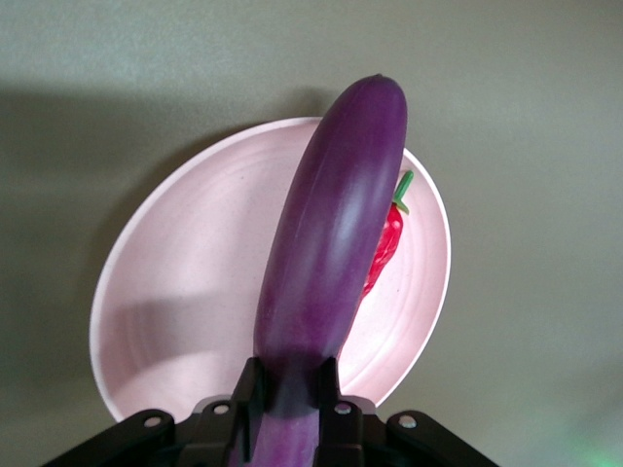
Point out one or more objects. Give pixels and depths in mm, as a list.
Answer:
- pink plate (195,291): 186 mm
- eggplant (336,243): 129 mm
- chili (388,243): 204 mm

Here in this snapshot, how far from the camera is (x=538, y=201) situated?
0.31 meters

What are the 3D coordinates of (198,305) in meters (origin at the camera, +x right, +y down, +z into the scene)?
(-0.059, 0.034, 0.189)

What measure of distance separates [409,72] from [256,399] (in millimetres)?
186

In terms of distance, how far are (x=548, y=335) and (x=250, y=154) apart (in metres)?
0.38

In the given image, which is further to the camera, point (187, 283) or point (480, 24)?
point (480, 24)

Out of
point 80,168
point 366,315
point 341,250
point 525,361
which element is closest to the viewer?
point 341,250

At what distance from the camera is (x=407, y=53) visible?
207 millimetres

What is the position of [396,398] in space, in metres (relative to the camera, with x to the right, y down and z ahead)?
(0.066, 0.129, 0.302)

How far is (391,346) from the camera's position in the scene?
10.10 inches

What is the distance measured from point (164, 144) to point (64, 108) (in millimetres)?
38

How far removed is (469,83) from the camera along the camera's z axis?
0.23m

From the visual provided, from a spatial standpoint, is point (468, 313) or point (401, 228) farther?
point (468, 313)

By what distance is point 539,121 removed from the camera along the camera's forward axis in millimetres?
276

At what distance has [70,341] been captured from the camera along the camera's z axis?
6.80 inches

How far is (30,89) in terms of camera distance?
0.453ft

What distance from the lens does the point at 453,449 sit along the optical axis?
97 mm

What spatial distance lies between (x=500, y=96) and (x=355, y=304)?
19.3 centimetres
